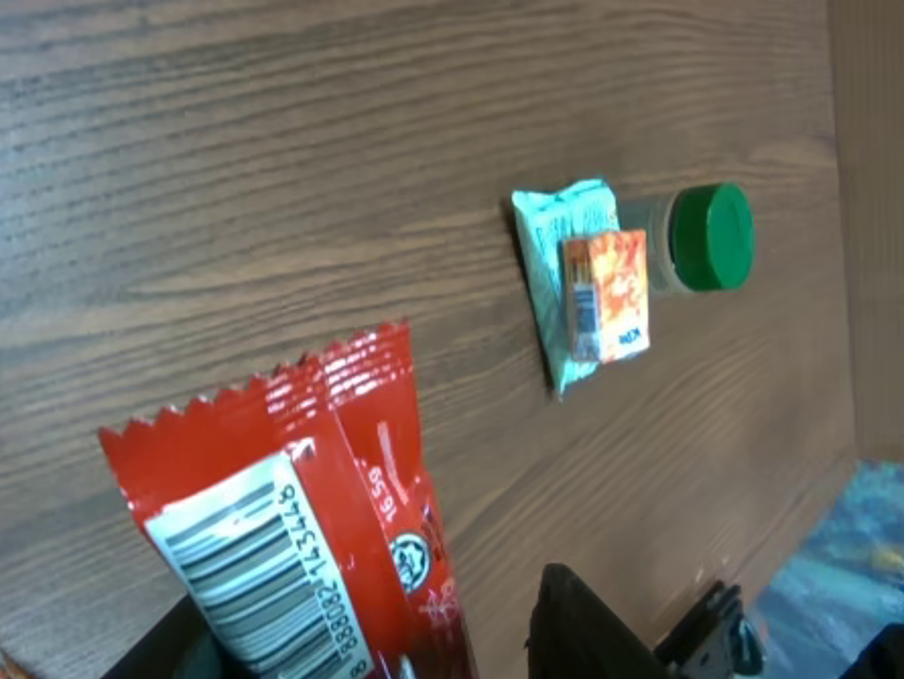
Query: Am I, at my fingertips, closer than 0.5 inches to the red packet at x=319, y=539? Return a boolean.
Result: False
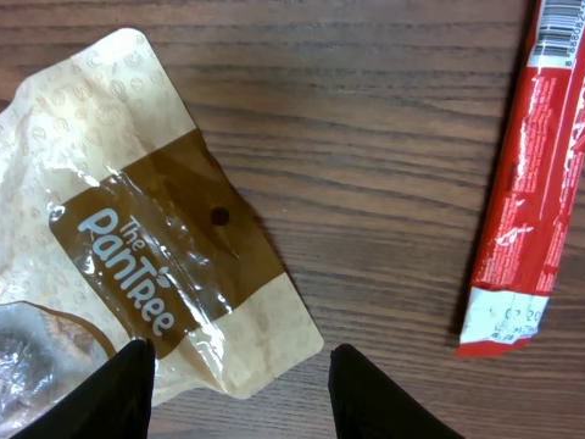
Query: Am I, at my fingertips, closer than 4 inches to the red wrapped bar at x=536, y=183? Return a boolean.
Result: False
